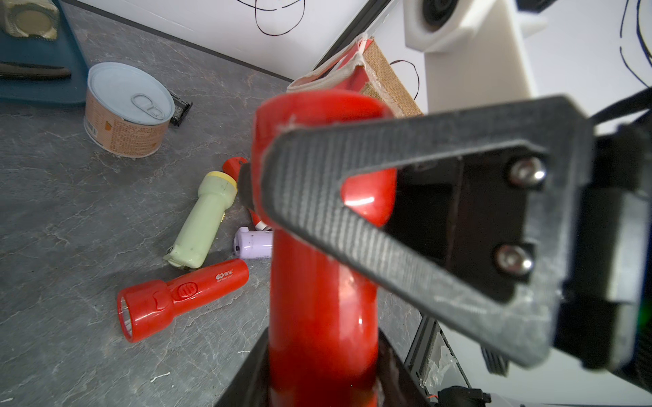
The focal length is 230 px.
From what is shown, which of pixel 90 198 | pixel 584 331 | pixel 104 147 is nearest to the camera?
pixel 584 331

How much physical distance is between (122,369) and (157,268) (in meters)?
0.088

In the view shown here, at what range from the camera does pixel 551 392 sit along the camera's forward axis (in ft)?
1.753

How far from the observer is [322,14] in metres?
0.560

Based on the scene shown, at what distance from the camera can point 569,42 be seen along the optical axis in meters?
0.424

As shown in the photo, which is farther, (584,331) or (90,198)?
(90,198)

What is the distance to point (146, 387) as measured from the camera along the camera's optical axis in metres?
0.208

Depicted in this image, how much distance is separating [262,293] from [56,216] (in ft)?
0.741

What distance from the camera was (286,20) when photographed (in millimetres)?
526

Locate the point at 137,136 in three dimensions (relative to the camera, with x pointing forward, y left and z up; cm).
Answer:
(25.6, 20.9, 7.4)

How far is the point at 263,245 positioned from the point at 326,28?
0.570m

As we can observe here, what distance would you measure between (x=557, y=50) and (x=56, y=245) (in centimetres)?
79.0

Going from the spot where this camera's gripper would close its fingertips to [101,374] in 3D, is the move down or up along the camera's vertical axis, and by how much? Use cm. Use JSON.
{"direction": "down", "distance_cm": 8.4}

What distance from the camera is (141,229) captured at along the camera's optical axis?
0.256 meters

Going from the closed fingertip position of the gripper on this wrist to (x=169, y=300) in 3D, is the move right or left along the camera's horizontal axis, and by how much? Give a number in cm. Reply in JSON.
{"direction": "left", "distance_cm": 14.3}

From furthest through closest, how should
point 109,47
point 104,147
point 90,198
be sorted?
point 109,47 → point 104,147 → point 90,198

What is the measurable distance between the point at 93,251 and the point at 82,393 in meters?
0.112

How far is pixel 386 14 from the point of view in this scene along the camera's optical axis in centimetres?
59.1

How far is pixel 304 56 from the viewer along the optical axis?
643 mm

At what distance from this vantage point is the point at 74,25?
0.298m

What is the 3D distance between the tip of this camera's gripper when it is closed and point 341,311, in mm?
43

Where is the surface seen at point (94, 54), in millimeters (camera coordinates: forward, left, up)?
(301, 302, 188)

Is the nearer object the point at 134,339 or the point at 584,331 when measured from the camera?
the point at 584,331

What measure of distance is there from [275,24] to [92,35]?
13.42 inches

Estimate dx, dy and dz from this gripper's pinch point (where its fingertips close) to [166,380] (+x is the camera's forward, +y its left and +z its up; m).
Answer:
(0.124, 0.151, -0.107)

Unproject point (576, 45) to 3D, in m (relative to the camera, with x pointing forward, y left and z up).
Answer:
(0.421, -0.467, 0.279)

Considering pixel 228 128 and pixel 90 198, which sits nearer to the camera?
pixel 90 198
